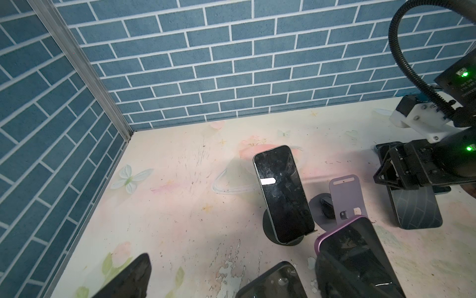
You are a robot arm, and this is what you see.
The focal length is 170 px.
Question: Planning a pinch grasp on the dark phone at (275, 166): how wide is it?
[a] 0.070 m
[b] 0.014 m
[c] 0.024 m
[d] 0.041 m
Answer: a

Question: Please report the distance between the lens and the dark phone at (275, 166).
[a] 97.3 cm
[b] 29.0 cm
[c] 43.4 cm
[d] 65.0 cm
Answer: b

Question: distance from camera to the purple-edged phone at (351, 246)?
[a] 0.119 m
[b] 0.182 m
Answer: b

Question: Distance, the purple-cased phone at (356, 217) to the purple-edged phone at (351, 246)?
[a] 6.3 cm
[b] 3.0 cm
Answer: b

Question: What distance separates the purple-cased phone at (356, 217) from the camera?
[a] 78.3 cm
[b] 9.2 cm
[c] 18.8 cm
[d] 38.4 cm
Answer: c

